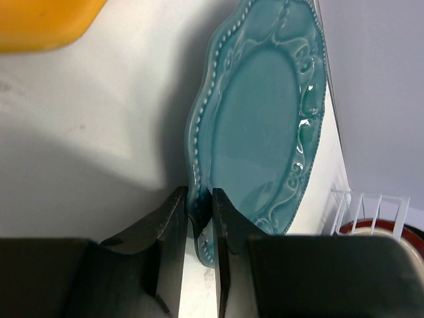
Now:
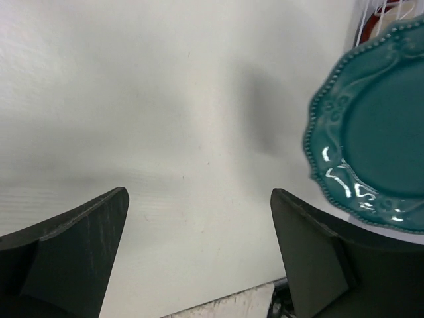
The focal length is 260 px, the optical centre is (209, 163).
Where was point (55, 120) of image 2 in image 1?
out of view
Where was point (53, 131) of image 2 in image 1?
out of view
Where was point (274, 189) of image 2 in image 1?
on the gripper
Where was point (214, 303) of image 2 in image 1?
out of view
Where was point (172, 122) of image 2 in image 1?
out of view
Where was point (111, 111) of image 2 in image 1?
out of view
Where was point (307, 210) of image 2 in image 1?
on the gripper
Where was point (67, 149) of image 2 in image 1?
out of view
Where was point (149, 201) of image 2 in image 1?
out of view
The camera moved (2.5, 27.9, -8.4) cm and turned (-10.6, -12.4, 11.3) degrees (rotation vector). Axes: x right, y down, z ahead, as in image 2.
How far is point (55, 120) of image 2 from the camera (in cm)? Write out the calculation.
Same point in image 1: out of view, so can't triangulate
Depth ≈ 19.6 cm
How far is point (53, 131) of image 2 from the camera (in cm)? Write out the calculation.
Same point in image 1: out of view, so can't triangulate
Depth ≈ 19.7 cm
